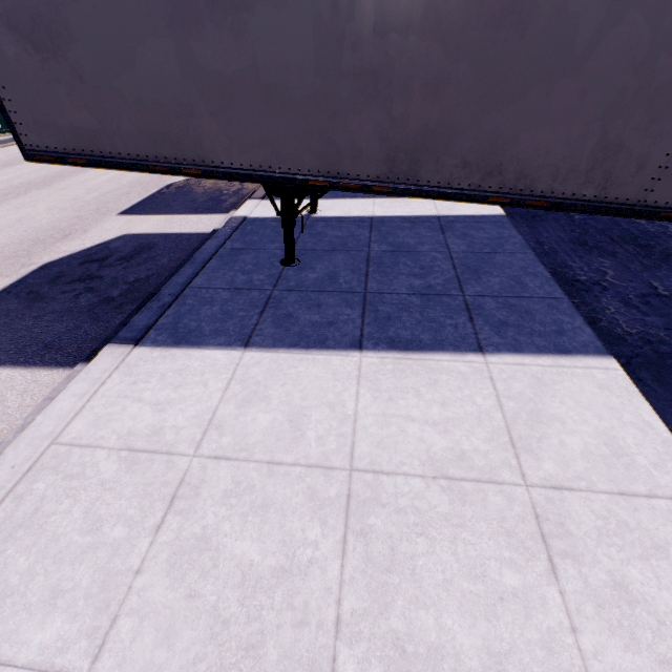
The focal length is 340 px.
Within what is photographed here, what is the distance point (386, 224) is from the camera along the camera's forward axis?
621 cm

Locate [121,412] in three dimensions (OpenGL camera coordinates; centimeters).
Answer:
(-194, -69, -304)

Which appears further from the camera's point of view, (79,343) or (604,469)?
(79,343)

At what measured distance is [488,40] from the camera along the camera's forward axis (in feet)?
10.4

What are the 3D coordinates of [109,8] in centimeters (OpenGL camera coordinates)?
(-225, 325, -334)

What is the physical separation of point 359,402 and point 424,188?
8.94 ft

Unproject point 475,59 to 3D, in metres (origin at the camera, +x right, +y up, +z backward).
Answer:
(1.35, 2.69, -3.27)

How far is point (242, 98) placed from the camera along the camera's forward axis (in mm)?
3693

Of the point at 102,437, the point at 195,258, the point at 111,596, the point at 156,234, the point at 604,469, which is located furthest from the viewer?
the point at 156,234

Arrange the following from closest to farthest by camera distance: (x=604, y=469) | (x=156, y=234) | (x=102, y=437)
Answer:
(x=604, y=469) < (x=102, y=437) < (x=156, y=234)

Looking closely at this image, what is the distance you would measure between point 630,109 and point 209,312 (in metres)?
5.03

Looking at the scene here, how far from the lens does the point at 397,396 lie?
306 cm

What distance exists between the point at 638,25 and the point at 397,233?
3.44m

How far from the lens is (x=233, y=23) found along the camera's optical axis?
331cm

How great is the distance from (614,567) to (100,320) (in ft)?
19.0

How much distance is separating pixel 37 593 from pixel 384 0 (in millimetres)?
5239

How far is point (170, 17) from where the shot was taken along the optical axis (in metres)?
3.33

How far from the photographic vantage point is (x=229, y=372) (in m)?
3.38

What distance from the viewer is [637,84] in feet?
10.7

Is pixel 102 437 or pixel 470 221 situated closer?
pixel 102 437

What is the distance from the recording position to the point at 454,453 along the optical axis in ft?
8.55

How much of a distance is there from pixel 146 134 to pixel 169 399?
322 centimetres

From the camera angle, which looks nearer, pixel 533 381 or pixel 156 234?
pixel 533 381
